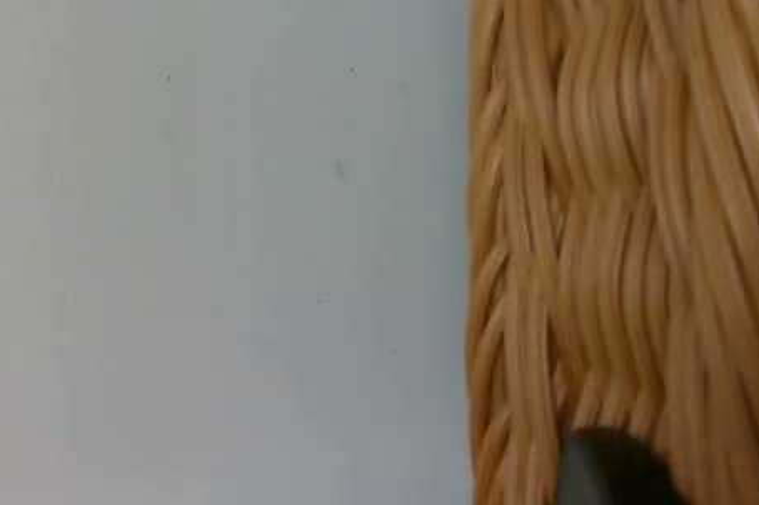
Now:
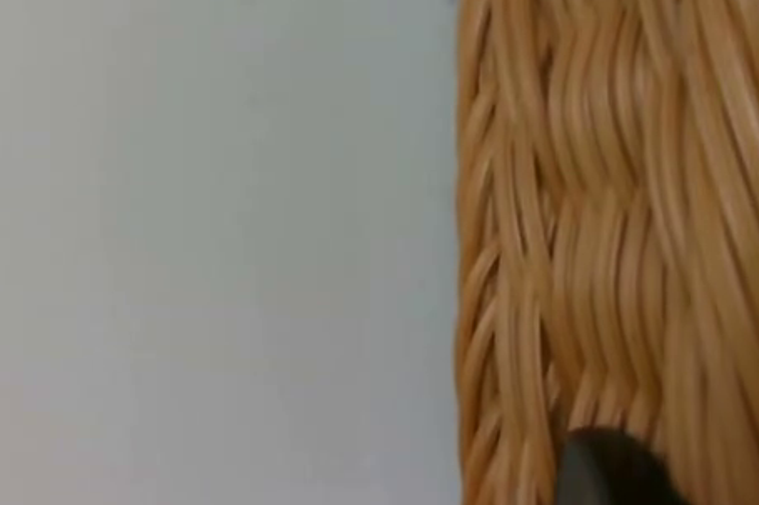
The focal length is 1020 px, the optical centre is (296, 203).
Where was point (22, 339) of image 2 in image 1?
out of view
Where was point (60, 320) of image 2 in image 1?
out of view
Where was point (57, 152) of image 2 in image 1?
out of view
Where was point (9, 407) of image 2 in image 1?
out of view
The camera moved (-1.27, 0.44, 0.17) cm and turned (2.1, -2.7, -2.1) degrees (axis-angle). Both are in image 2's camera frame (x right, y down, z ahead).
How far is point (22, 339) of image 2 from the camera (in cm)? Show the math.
Same point in image 1: out of view, so can't triangulate
Depth ≈ 23.2 cm
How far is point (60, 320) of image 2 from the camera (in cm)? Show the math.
Same point in image 1: out of view, so can't triangulate
Depth ≈ 23.6 cm
